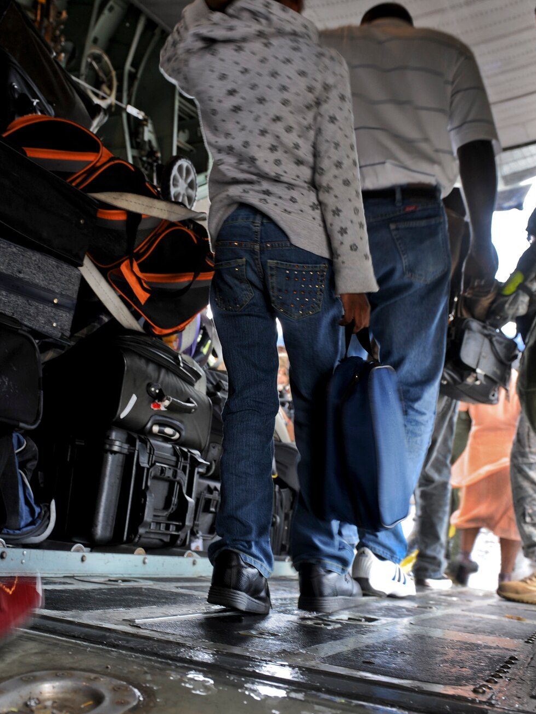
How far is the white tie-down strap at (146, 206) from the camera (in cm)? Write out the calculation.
Edges: (88, 194), (204, 218)
Actual size ≈ 39.5 cm
Size in the image = √((204 − 88)² + (218 − 194)²) = 118 px
Focal length ≈ 720 px
Distance = focal length × actual size ÷ size in the image = 720 × 39.5 ÷ 118 = 241.0 cm
